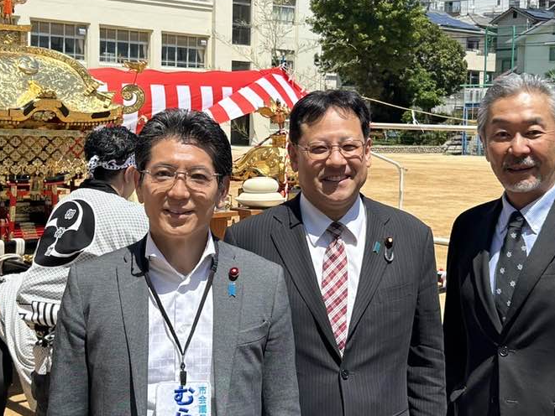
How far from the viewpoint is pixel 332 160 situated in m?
2.17

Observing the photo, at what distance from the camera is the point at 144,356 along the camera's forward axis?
5.93 ft

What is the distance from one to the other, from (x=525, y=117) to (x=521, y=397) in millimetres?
818

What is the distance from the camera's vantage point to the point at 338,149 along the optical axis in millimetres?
2178

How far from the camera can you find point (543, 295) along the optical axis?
7.30ft

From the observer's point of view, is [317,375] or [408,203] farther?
[408,203]

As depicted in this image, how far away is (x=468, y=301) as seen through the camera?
238 cm

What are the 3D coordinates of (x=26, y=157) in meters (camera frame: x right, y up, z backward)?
(-1.94, 0.39, -5.85)

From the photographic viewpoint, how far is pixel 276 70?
10062 mm

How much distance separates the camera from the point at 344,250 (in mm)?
2234

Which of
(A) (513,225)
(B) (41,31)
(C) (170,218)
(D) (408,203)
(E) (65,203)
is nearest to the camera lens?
(C) (170,218)

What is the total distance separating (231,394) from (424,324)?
702mm

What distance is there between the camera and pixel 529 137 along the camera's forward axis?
229 centimetres

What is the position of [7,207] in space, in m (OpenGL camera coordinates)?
(-2.24, 0.00, -6.31)

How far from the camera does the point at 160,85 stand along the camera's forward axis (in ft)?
30.0

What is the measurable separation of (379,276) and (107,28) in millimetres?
31688

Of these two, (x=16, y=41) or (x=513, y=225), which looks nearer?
(x=513, y=225)

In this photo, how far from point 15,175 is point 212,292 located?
4.63m

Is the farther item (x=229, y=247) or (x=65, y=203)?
(x=65, y=203)

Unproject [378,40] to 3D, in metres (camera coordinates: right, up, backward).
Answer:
(4.69, 7.80, -35.50)

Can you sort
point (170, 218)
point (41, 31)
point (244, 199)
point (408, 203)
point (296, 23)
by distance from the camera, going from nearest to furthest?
1. point (170, 218)
2. point (244, 199)
3. point (408, 203)
4. point (41, 31)
5. point (296, 23)

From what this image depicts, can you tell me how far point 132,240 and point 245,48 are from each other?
34.5 m

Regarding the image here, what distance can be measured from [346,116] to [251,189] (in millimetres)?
3687
